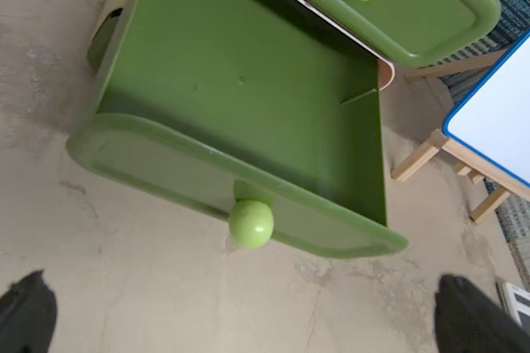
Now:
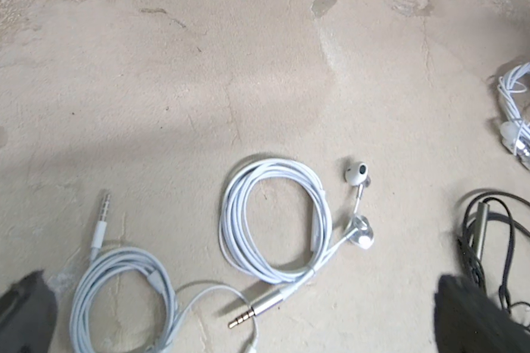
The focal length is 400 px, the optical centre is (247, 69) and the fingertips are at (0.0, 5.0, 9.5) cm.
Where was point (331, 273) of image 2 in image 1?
out of view
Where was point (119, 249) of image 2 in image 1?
out of view
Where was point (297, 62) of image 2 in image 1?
[190, 299]
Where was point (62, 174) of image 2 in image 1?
out of view
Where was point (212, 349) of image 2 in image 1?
out of view
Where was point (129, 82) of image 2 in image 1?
[9, 265]
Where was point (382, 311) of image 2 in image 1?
out of view
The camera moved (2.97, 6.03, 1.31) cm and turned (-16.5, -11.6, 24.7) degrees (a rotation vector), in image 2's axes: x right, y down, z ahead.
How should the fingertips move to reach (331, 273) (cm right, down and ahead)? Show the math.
Same point in image 1: out of view, so can't triangulate
Depth ≈ 22.7 cm
Right of the camera ≈ 4.8 cm
Down from the camera ≈ 10.9 cm
Offset = (right, down, depth) − fingertips = (4.8, 10.9, 22.7) − (0.0, 5.0, 9.5) = (4.8, 5.9, 13.2) cm
Is that point where the fingertips would close? no
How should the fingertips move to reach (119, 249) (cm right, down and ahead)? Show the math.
Same point in image 1: out of view, so can't triangulate
Depth ≈ 19.9 cm
Right of the camera ≈ -6.4 cm
Down from the camera ≈ 8.4 cm
Offset = (right, down, depth) − fingertips = (-6.4, 8.4, 19.9) − (0.0, 5.0, 9.5) = (-6.4, 3.4, 10.4) cm
Is that point where the fingertips would close? no
